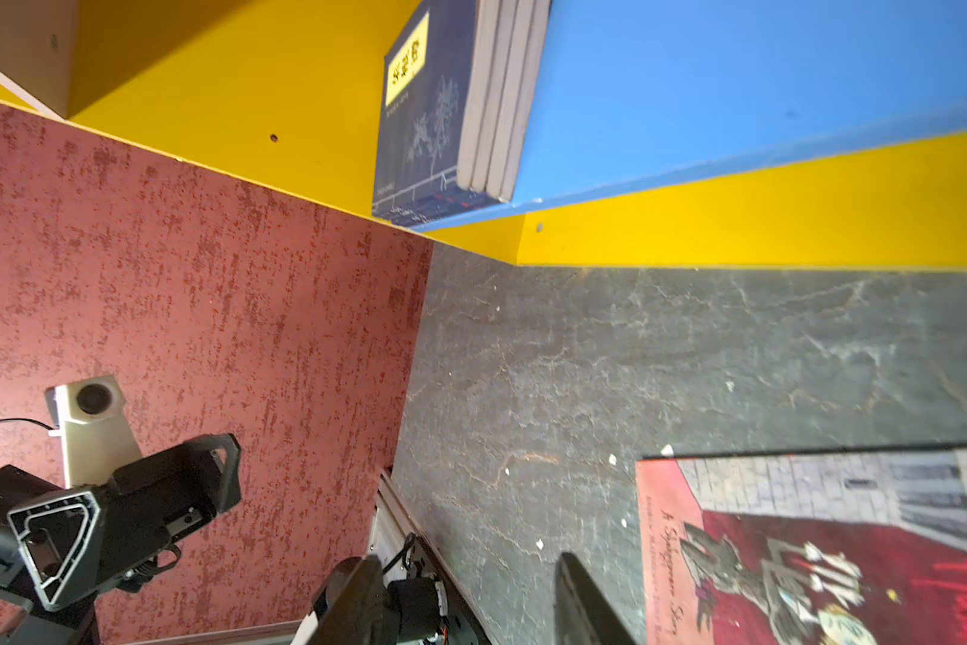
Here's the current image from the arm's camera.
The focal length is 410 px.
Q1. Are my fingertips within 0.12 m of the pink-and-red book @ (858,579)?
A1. No.

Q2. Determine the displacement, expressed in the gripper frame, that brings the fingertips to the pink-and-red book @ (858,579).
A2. Right 0.185 m, down 0.085 m, forward 0.058 m.

